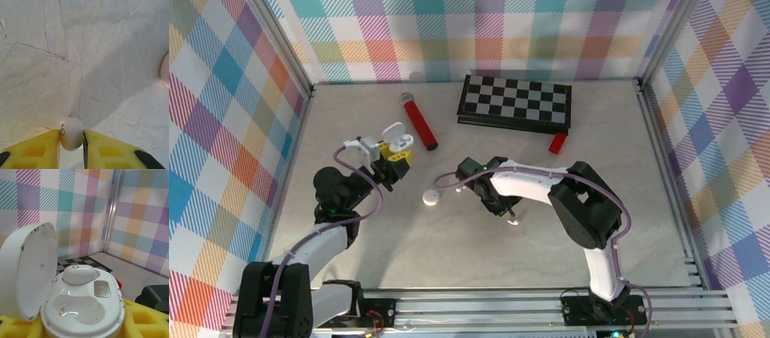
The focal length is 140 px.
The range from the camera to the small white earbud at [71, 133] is 85 mm.
